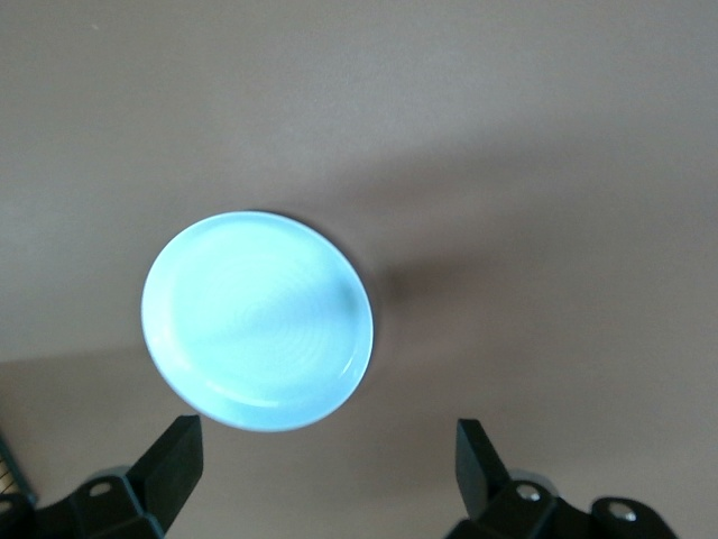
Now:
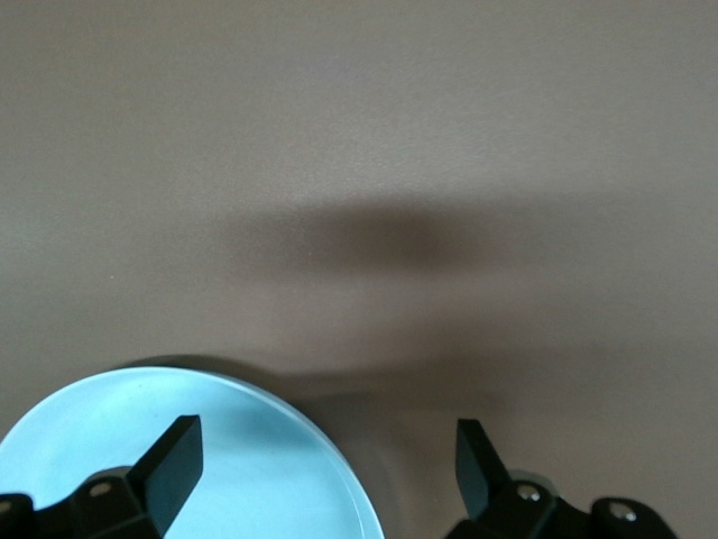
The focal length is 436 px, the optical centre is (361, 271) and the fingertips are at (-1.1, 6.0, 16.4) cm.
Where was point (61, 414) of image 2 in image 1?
[184, 247]
